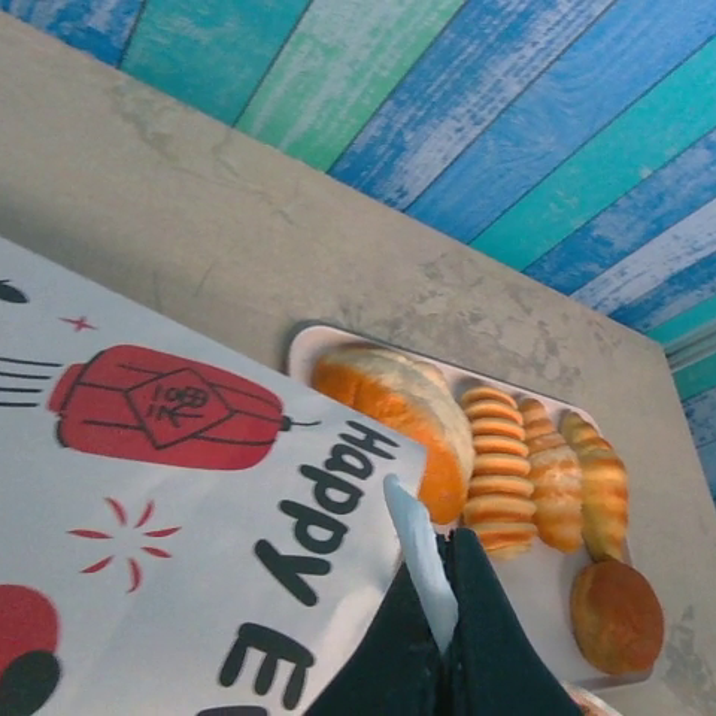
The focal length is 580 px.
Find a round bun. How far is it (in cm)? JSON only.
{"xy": [615, 607], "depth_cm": 48.4}
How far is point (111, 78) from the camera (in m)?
0.428
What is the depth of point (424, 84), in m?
0.503
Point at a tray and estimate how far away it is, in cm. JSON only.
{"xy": [536, 581], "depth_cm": 49.1}
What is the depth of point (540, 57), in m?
0.495
